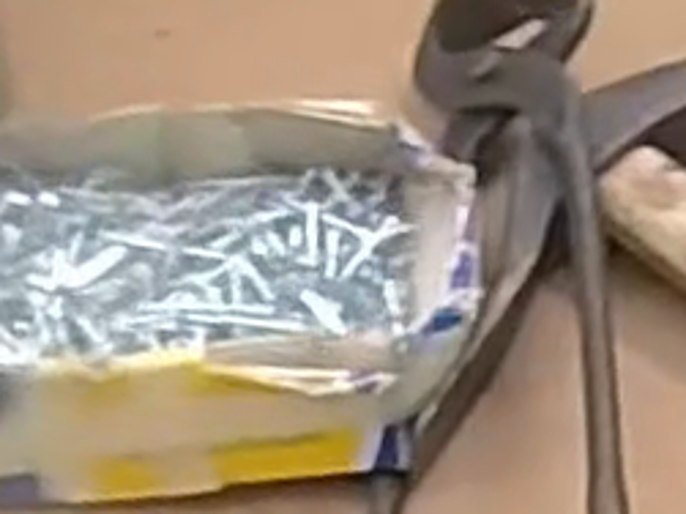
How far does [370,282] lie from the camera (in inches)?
16.00

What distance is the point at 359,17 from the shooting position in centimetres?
47.5

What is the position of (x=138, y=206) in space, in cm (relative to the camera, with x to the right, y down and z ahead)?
(-4.3, -1.1, 42.0)

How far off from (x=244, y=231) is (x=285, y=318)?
0.026 meters

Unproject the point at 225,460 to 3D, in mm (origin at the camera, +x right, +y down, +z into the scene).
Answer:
(-22, 39, 375)

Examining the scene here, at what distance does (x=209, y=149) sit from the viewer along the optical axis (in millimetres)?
420

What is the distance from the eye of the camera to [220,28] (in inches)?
18.73

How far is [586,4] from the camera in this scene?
0.429 m

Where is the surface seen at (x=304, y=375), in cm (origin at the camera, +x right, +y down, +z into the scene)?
(-0.7, 2.2, 36.1)

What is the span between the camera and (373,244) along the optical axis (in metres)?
0.412

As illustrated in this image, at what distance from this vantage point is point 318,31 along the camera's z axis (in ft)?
1.550

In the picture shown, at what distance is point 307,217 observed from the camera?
1.372 feet

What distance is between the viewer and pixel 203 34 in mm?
475

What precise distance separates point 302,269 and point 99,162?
0.053m
